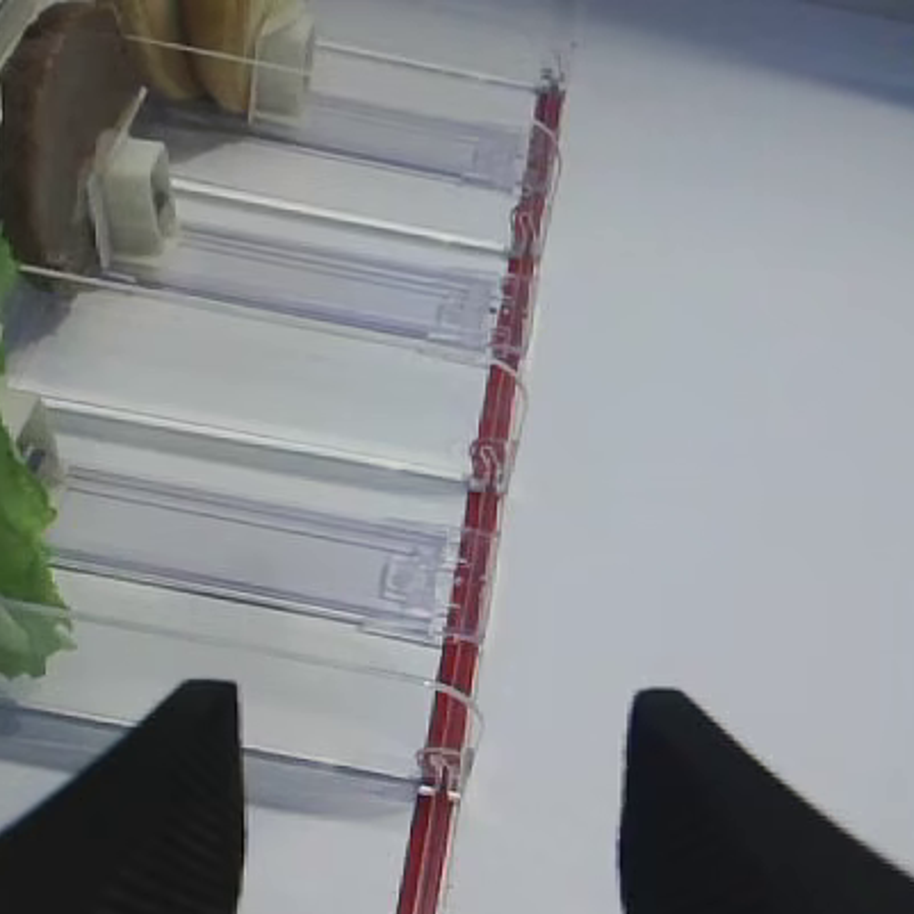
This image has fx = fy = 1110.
Approach-axis distance from fingertips to the red strip located at (429, 844), please.
132 millimeters
pointing at the red strip located at (429, 844): required horizontal and vertical move
left by 4 millimeters / down by 118 millimeters
